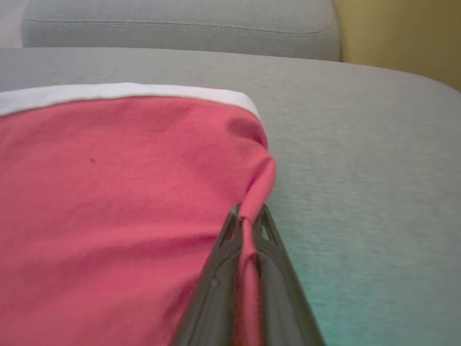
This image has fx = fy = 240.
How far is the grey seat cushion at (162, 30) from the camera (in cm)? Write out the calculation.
Real size ≈ 53.1 cm
Edge pixels: (22, 30), (337, 30)
Size in pixels = 337 − 22 = 315 px
Depth = focal length × real size ÷ size in pixels = 240 × 53.1 ÷ 315 = 40.5 cm
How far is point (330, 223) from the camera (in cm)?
15.5
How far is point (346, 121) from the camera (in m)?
0.214
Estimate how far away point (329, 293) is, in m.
0.133
